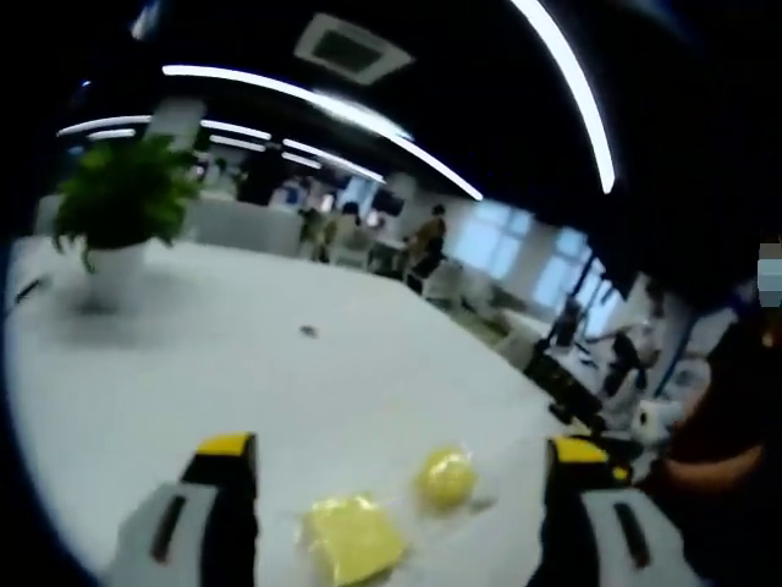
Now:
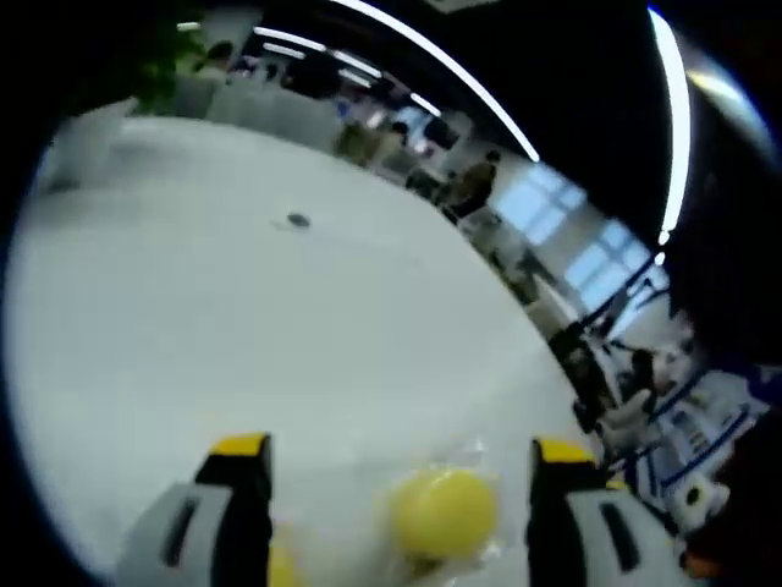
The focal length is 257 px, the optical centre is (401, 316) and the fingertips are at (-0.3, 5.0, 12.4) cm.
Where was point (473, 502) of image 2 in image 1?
[461, 468]
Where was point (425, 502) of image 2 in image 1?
[432, 471]
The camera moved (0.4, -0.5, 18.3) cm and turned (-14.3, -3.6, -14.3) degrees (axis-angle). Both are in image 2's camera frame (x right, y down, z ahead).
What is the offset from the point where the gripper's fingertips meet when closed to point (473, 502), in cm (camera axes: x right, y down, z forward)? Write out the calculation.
Match in image 1: (461, 468)
Lens distortion: too large to triangulate
Depth ≈ 14.9 cm
Right of the camera ≈ 5.3 cm
Down from the camera ≈ 13.8 cm
Offset = (right, down, depth) - fingertips = (5.3, 13.8, 14.9) - (-0.3, 5.0, 12.4) = (5.6, 8.8, 2.5) cm
Between the fingers? no
